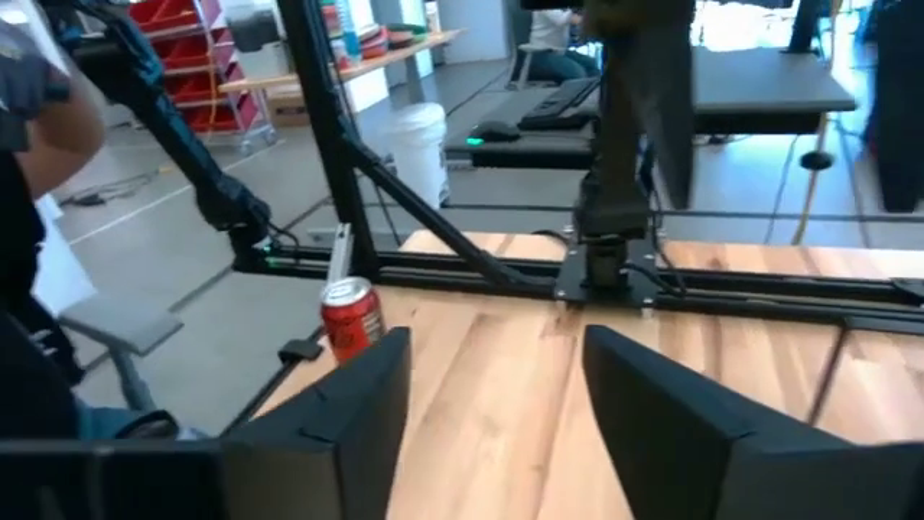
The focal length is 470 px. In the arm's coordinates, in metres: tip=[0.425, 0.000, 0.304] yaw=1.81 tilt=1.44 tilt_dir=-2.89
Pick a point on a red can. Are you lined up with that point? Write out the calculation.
Red can: pixel (351, 305)
Going straight down, the gripper lands: below the picture
Error right in the picture ≈ -0.143 m
Error up in the picture ≈ 0.319 m
Picture right, in the arm's axes = (cos(yaw), sin(yaw)) = (cos(1.81), sin(1.81)) = (-0.237, 0.972)
Picture up, in the arm's axes = (-sin(yaw), cos(yaw)) = (-0.972, -0.237)
Move = error right × picture right + error up × picture up = -0.143 × (-0.237, 0.972) + 0.319 × (-0.972, -0.237) = (-0.276, -0.215) m
Target = tip + move = (0.425, 0.000) + (-0.276, -0.215) = (0.149, -0.215) m
Distance to move = √((-0.276)² + (-0.215)²) = 0.350 m
Lined up (within 0.02 m)? 0.350 ≥ 0.02, so no
